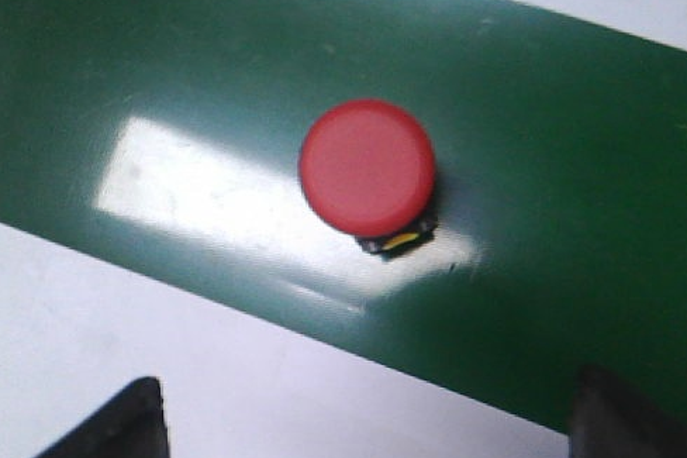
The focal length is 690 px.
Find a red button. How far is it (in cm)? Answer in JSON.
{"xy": [365, 164], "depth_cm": 18.0}
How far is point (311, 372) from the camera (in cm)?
32.5
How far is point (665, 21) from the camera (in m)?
0.319
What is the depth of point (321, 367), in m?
0.325
